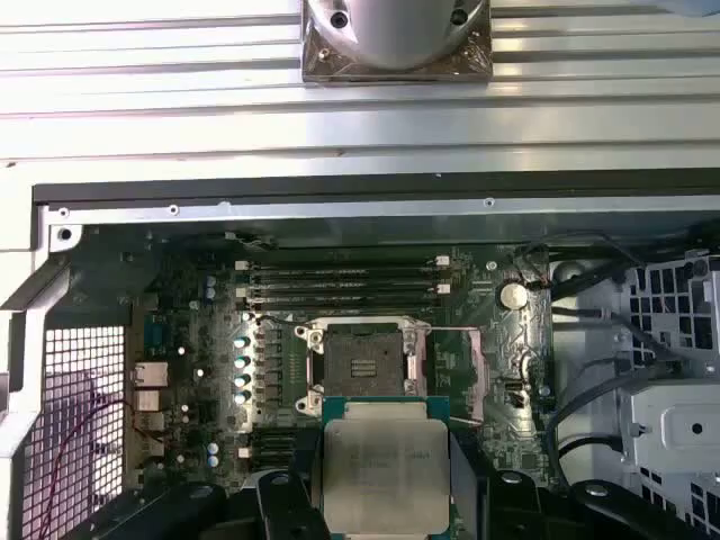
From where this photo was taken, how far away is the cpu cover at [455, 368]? 334 mm.
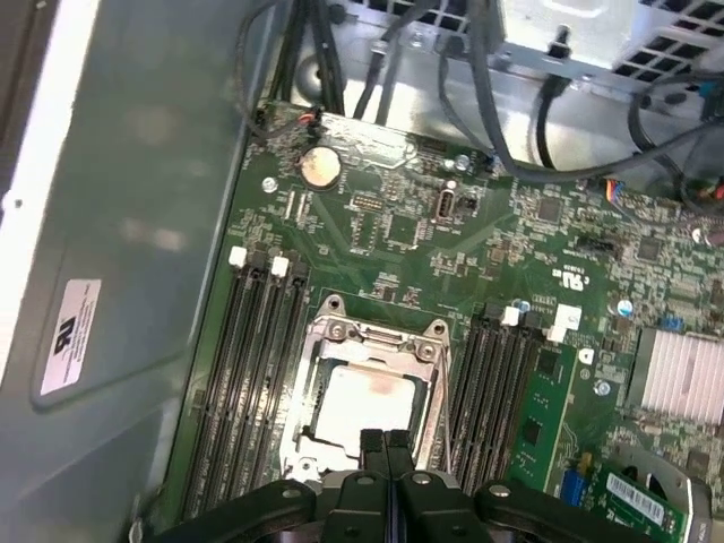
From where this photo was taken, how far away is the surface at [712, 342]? 233 mm.
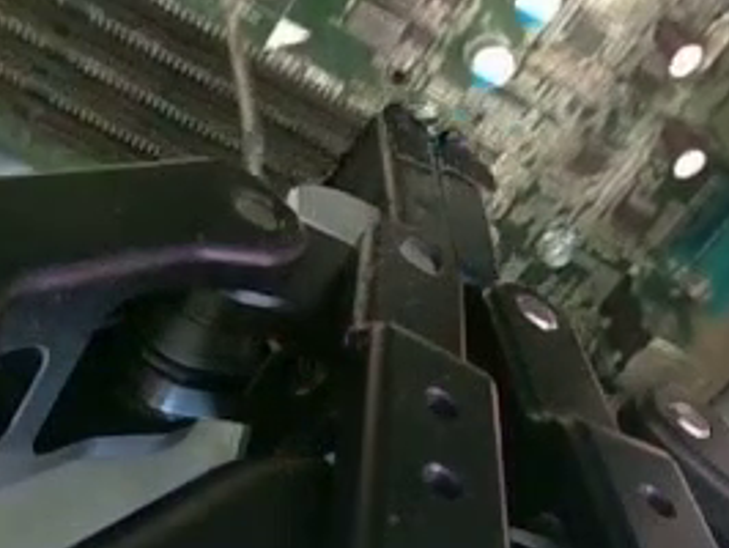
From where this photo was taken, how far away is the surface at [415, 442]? 85 mm.
